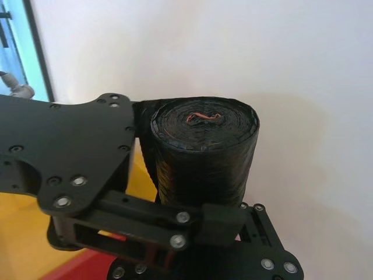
**Depth comparison between the point at <127, 60> and the point at <160, 258>: which is farther? Return JSON.**
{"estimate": "point at <127, 60>"}

**Camera distance of the point at <320, 257> (millimetres)? Return JSON.**
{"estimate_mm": 191}

**Compute the depth of the point at <19, 168> in camera coordinates. (in millimetres) Return JSON.**
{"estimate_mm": 110}

